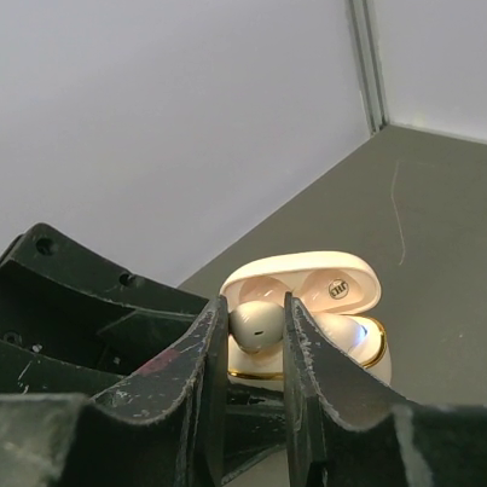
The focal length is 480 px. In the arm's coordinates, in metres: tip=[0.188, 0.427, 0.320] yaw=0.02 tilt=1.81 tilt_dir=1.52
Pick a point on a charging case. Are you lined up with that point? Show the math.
Charging case: pixel (334, 282)
Where the gripper would land, going straight down: (258, 308)
Offset right in the image ≈ 0.024 m
Offset up in the image ≈ 0.010 m
Image right, in the arm's axes = (cos(yaw), sin(yaw)) = (cos(0.02), sin(0.02)) = (1.000, 0.020)
Image up, in the arm's axes = (-sin(yaw), cos(yaw)) = (-0.020, 1.000)
Move = offset right × image right + offset up × image up = 0.024 × (1.000, 0.020) + 0.010 × (-0.020, 1.000) = (0.024, 0.010) m
New position = tip + move = (0.188, 0.427) + (0.024, 0.010) = (0.212, 0.437) m
Distance to move = √(0.024² + 0.010²) = 0.026 m
Lined up (within 0.02 m)? 0.026 ≥ 0.02, so no
